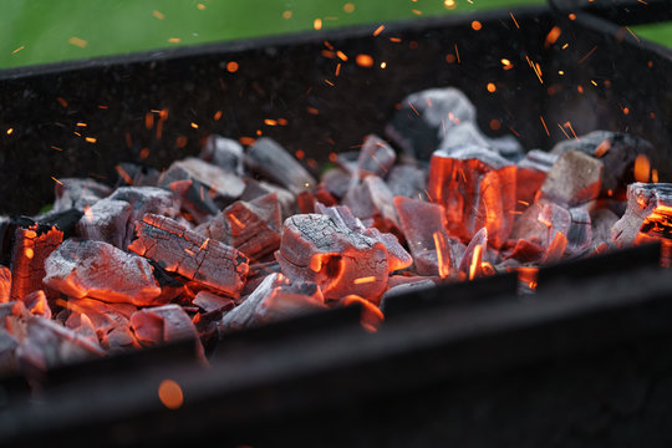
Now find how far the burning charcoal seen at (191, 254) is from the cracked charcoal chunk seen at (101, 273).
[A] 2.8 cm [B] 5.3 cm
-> B
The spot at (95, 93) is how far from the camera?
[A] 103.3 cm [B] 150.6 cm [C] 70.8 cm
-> C
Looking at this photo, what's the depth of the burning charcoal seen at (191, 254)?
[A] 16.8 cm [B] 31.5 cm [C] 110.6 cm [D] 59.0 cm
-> D
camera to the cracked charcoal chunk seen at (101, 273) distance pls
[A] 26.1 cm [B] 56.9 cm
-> B
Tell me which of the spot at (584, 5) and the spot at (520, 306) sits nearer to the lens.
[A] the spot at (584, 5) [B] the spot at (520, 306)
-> B
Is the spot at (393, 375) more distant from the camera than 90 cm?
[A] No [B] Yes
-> A
